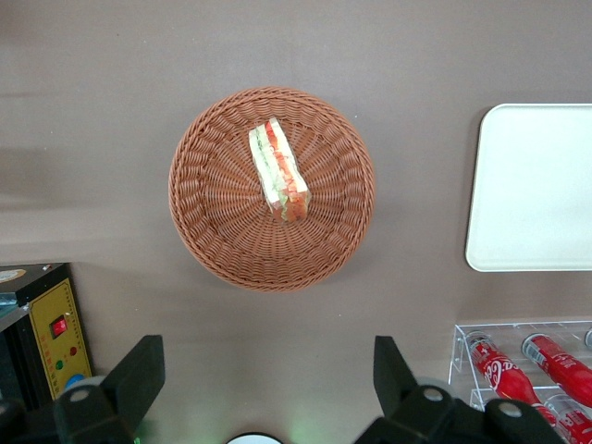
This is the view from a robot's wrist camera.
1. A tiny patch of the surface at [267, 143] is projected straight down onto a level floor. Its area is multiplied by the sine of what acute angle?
36°
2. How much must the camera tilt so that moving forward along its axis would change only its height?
14°
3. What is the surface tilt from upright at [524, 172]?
90°
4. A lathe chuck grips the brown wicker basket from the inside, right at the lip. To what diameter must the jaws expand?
27.5 cm
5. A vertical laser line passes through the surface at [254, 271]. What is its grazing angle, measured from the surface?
32°
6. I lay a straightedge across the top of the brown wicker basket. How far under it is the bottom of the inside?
4.4 cm
